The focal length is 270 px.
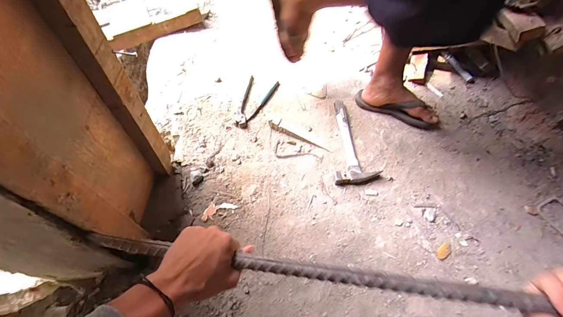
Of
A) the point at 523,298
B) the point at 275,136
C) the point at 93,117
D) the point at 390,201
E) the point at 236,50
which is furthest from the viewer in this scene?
the point at 236,50

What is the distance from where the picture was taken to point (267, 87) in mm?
907

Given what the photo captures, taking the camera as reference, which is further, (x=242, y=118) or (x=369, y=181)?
(x=242, y=118)

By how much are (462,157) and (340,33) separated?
25.94 inches

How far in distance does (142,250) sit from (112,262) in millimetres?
172

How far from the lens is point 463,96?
2.922 ft

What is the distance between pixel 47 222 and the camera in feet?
1.182

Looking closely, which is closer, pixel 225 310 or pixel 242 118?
pixel 225 310

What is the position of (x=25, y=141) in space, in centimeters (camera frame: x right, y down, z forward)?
(-28.9, -1.9, 30.1)

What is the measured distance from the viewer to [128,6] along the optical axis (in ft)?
3.569

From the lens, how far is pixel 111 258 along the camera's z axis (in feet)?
1.635

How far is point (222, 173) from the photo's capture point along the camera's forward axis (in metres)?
0.730

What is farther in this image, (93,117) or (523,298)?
(93,117)

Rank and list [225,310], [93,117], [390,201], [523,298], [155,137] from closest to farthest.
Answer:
[523,298] → [93,117] → [225,310] → [155,137] → [390,201]

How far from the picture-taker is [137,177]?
59.7 centimetres

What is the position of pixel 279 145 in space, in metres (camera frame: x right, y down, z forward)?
(-0.004, -0.038, 0.777)

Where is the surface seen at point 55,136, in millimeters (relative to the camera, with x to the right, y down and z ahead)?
(-321, -31, 380)

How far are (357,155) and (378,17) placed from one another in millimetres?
364

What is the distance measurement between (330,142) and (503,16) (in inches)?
22.18

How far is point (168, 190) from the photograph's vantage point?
2.278 ft

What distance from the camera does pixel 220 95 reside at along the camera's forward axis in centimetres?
89.5

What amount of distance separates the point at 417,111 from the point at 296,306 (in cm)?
62.0

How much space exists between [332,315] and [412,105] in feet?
1.969
